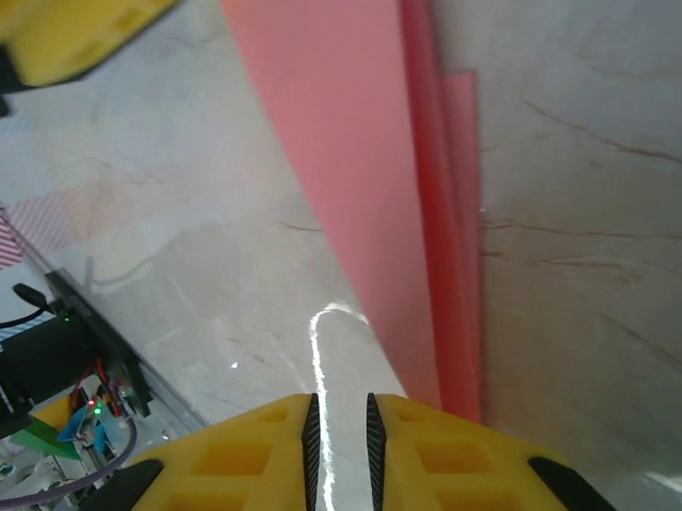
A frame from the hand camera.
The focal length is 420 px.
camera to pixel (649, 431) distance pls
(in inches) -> 2.6 in
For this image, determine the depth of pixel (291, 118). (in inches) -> 3.6 in
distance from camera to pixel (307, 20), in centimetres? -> 7.7 cm
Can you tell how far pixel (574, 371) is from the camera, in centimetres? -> 7.0 cm
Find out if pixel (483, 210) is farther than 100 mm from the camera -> nope
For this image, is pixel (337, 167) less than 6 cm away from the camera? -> nope
